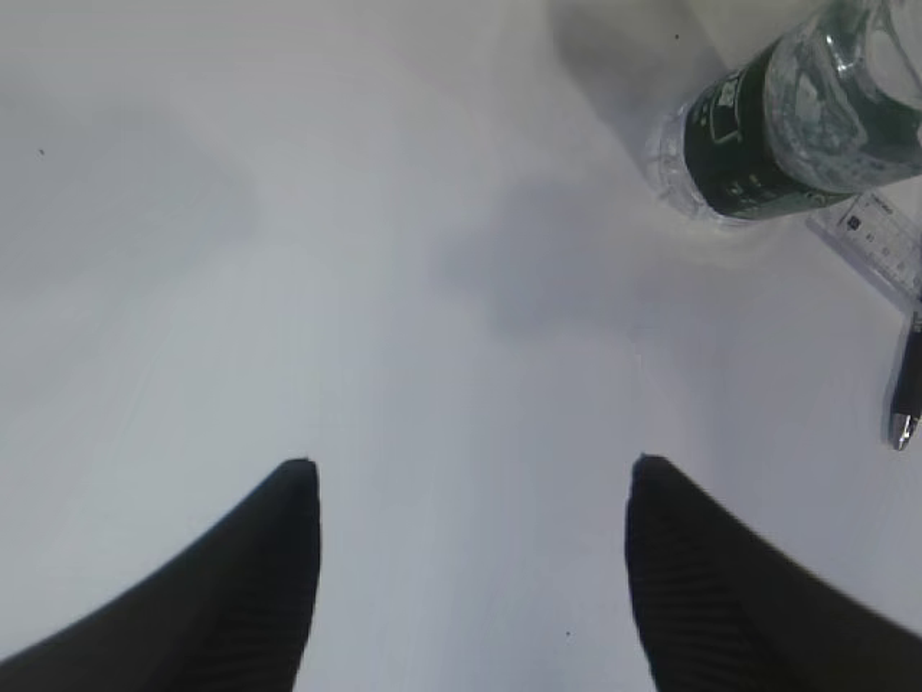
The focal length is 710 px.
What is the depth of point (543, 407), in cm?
29.9
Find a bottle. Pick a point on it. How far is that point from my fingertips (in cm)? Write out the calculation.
Where the fingertips would meet: at (474, 510), depth ≈ 12.0 cm
Bottle: at (814, 126), depth ≈ 21.3 cm
Ahead = object depth − fingertip depth = 21.3 − 12.0 = 9.3 cm
Right of the fingertips ≈ 10.3 cm
Down from the fingertips ≈ -9.0 cm
Total distance = √(ahead² + right² + down²) = √(9.3² + 10.3² + (-9.0)²) = 16.5 cm
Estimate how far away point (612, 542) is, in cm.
30.2
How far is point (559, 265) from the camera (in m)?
0.301
